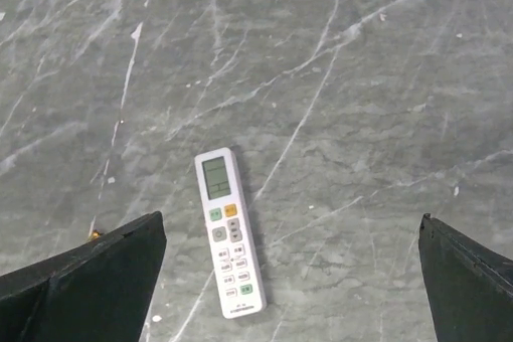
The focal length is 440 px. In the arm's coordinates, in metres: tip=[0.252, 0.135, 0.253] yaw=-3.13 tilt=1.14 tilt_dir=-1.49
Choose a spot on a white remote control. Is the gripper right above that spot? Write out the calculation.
White remote control: at (221, 196)
Spot straight below the gripper: (347, 264)
Error right in the picture ≈ -0.108 m
Error up in the picture ≈ 0.059 m
Picture right, in the arm's axes = (cos(yaw), sin(yaw)) = (cos(-3.13), sin(-3.13)) = (-1.000, -0.012)
Picture up, in the arm's axes = (-sin(yaw), cos(yaw)) = (0.012, -1.000)
Move = error right * picture right + error up * picture up = -0.108 * (-1.000, -0.012) + 0.059 * (0.012, -1.000) = (0.109, -0.058) m
New position = tip + move = (0.252, 0.135) + (0.109, -0.058) = (0.361, 0.077) m
Length of the move = sqrt(0.109^2 + (-0.058)^2) = 0.123 m
Lined up (within 0.02 m)? 0.123 >= 0.02, so no
